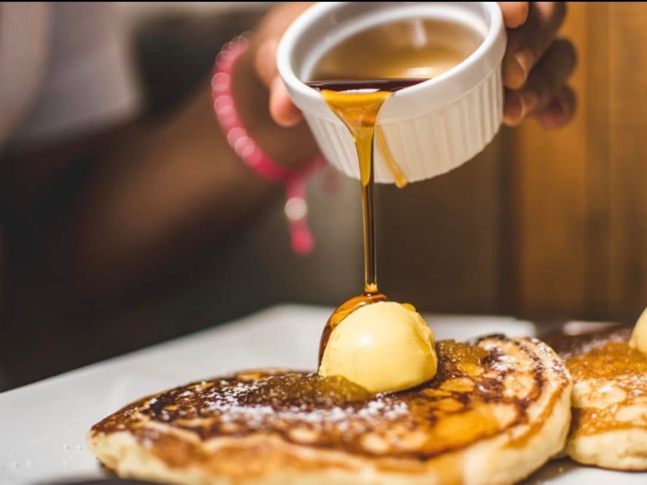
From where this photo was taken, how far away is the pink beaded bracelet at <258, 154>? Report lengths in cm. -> 43.9
